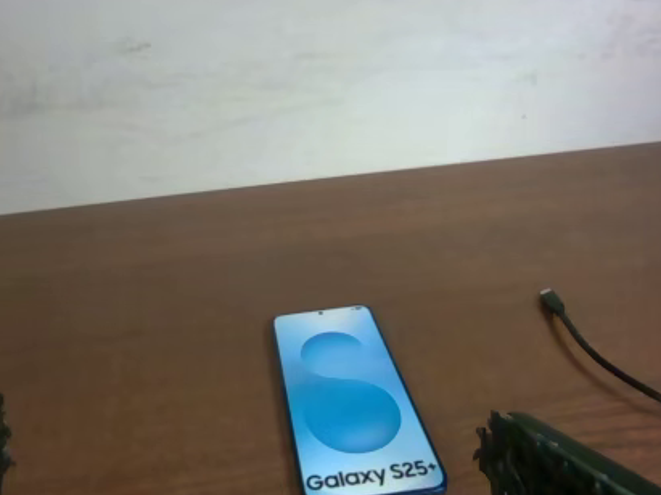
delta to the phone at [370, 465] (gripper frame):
Right 6 centimetres, down 15 centimetres, forward 13 centimetres.
